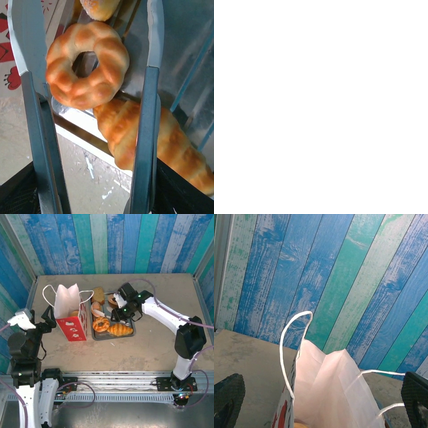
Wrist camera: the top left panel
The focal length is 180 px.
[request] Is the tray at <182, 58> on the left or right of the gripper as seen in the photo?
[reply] Right
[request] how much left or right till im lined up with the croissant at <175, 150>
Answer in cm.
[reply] 7.5 cm right
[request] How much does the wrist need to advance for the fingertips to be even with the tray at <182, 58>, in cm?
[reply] 12.3 cm
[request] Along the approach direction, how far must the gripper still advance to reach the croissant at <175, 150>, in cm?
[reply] 5.9 cm
